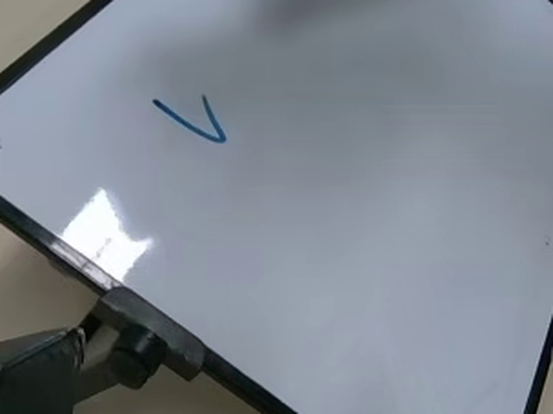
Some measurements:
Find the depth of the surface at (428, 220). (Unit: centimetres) 26.1
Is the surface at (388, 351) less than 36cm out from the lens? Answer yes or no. Yes.
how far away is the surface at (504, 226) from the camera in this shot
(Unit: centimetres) 27.7
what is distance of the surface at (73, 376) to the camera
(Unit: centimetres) 9.7
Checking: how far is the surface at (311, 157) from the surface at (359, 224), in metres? 0.028
